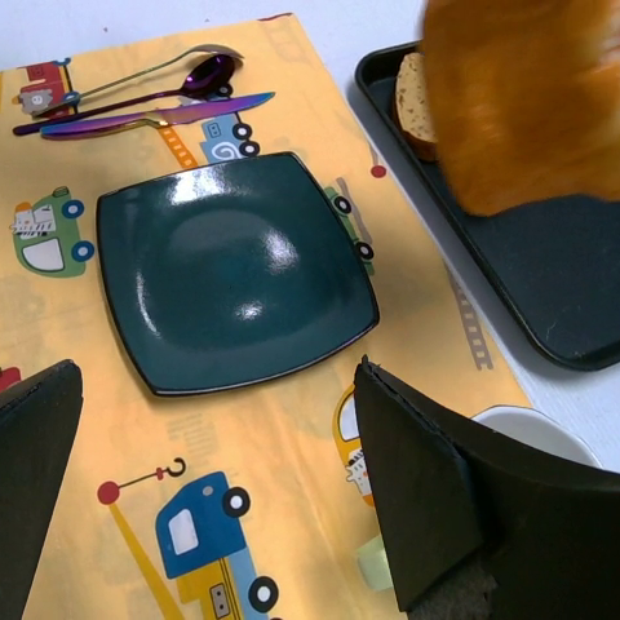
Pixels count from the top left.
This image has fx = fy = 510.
Query: 20 cm forward along the gripper axis — would that still leave it short of the bread slice at column 412, row 115? Answer yes or no.
Result: yes
Query: Say whether the tray at column 567, row 261 is less than 93 cm from the pincer tips. Answer yes or no.
Result: yes
Query: Determine whether the teal plate at column 237, row 284 is within 10 cm of the end-effector fingertips. Answer yes or no.
Result: no
Query: Give the lateral move that would center the gripper on the bread slice at column 412, row 115. Use cm. Leave out the unit. Count left as positive.
Result: -15.7
